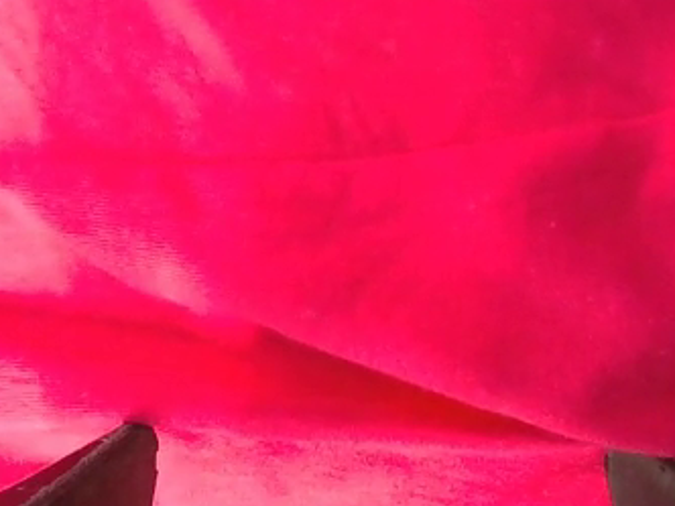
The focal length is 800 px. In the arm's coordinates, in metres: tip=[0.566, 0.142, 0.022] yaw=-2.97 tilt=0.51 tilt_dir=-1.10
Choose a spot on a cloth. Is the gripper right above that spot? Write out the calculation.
Cloth: pixel (401, 173)
Going straight down, the gripper lands at: (378, 439)
Offset right in the image ~ 0.005 m
Offset up in the image ~ 0.050 m
Image right, in the arm's axes = (cos(yaw), sin(yaw)) = (cos(-2.97), sin(-2.97)) = (-0.985, -0.171)
Image up, in the arm's axes = (-sin(yaw), cos(yaw)) = (0.171, -0.985)
Move = offset right * image right + offset up * image up = 0.005 * (-0.985, -0.171) + 0.050 * (0.171, -0.985) = (0.004, -0.050) m
New position = tip + move = (0.566, 0.142) + (0.004, -0.050) = (0.570, 0.092) m
Length of the move = sqrt(0.004**2 + (-0.050)**2) = 0.050 m
Lined up (within 0.02 m)? 0.050 >= 0.02, so no
